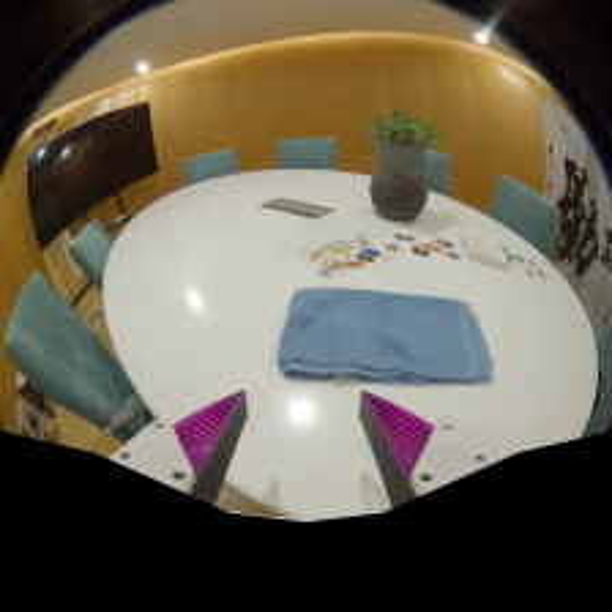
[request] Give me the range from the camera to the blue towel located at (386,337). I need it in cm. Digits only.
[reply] 35.1
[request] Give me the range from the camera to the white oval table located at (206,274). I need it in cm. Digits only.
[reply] 55.6
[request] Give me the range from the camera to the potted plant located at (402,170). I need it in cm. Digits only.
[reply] 59.6
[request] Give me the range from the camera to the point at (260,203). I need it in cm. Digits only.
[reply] 93.8
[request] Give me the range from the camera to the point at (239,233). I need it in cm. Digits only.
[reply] 72.0
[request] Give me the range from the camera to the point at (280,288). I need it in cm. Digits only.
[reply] 49.2
